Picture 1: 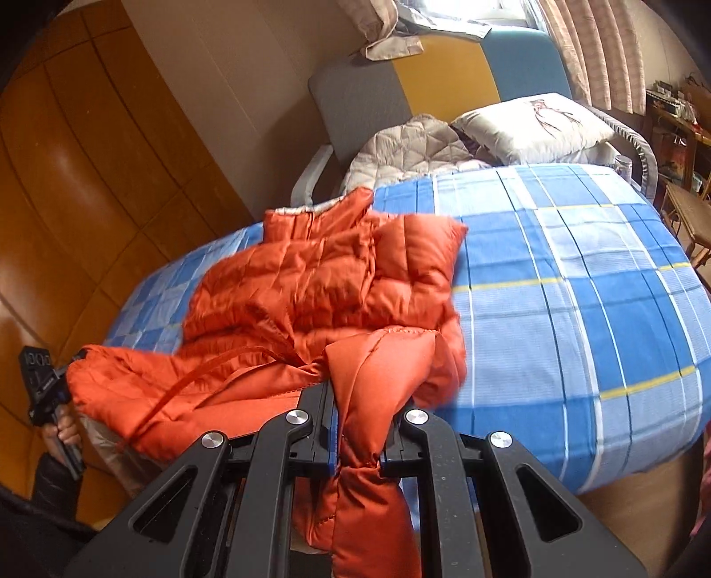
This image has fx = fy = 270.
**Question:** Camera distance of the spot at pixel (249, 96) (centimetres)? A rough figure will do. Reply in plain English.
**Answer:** The distance from the camera to the spot at pixel (249, 96) is 112 cm.

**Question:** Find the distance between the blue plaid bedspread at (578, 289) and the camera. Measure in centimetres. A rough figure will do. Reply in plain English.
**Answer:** Along the camera's viewing axis, the blue plaid bedspread at (578, 289) is 24 cm out.

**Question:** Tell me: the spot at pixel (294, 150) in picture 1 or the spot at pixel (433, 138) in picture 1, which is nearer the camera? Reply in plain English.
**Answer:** Depth-wise, of the spot at pixel (294, 150) in picture 1 and the spot at pixel (433, 138) in picture 1, the nearer is the spot at pixel (433, 138) in picture 1.

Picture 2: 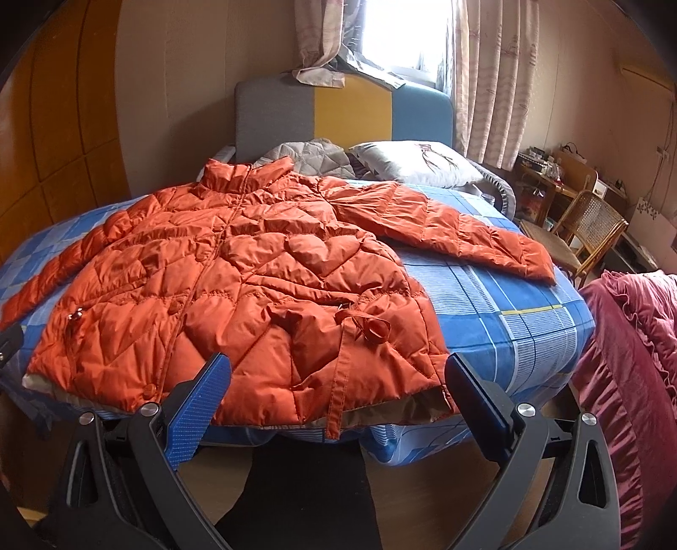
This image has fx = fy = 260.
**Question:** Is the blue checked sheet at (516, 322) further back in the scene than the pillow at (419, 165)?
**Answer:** no

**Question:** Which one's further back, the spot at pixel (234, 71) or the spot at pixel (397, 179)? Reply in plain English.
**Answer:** Checking the spot at pixel (234, 71) against the spot at pixel (397, 179), the farther from the camera turns out to be the spot at pixel (234, 71).

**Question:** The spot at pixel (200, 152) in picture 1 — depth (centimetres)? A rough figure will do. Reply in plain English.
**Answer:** The distance from the camera to the spot at pixel (200, 152) in picture 1 is 139 cm.

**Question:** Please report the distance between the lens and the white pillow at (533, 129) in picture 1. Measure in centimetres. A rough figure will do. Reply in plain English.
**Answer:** Along the camera's viewing axis, the white pillow at (533, 129) in picture 1 is 50 cm out.

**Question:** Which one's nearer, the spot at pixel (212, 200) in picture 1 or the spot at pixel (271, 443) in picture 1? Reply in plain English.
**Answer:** Checking the spot at pixel (212, 200) in picture 1 against the spot at pixel (271, 443) in picture 1, the one with less depth is the spot at pixel (271, 443) in picture 1.

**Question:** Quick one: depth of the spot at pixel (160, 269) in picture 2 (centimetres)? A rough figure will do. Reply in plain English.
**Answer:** The distance from the camera to the spot at pixel (160, 269) in picture 2 is 27 cm.

